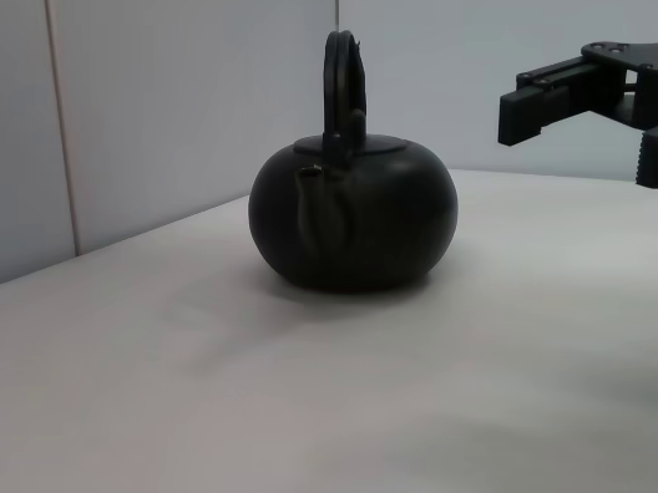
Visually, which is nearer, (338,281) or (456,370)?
(456,370)

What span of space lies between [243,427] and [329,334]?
0.347ft

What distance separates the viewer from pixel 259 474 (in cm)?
29.1

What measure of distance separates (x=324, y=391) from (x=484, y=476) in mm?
91

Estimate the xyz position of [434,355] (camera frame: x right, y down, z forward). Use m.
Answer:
(0.054, 0.056, 0.391)

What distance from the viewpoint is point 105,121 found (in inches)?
22.67

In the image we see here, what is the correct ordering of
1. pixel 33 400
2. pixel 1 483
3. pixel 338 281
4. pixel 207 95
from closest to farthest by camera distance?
1. pixel 1 483
2. pixel 33 400
3. pixel 338 281
4. pixel 207 95

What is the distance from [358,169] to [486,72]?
0.41m

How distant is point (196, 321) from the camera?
1.443 feet

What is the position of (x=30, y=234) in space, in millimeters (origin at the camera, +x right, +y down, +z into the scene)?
(-211, -8, 532)

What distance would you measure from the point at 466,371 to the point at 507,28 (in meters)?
0.51

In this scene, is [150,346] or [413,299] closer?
[150,346]

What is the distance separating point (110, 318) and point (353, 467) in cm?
21.2

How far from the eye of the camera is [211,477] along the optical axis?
290mm

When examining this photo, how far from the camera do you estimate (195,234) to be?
621 mm

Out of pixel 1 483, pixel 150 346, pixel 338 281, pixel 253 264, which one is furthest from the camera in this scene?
pixel 253 264

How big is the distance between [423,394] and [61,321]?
0.733 feet

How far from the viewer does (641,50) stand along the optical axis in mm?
324

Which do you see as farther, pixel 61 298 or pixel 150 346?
pixel 61 298

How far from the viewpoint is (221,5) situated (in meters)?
0.68

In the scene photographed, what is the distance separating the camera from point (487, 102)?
81.4 centimetres

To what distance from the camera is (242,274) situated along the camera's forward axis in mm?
520

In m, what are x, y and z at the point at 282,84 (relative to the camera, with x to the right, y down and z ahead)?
(-0.048, -0.167, 0.779)
